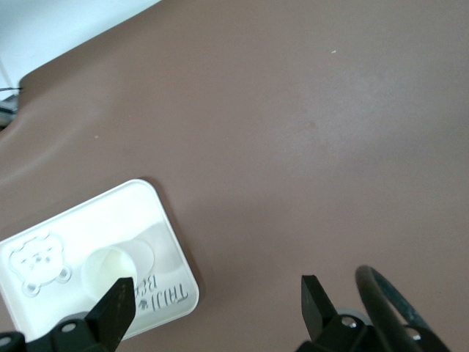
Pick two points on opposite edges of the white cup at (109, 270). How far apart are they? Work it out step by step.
Actual size ≈ 11.7 cm
Opposite edges: (82, 280), (153, 254)
Apparent size = √((153 - 82)² + (280 - 254)²) = 76 px
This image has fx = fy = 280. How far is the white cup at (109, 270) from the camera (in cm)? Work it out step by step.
Depth = focal length · actual size / apparent size = 280 · 11.7 / 76 = 43.1 cm
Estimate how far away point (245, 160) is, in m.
0.422
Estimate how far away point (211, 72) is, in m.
0.425
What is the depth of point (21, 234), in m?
0.461
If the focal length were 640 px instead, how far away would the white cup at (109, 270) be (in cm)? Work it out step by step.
Depth = focal length · actual size / apparent size = 640 · 11.7 / 76 = 98.5 cm
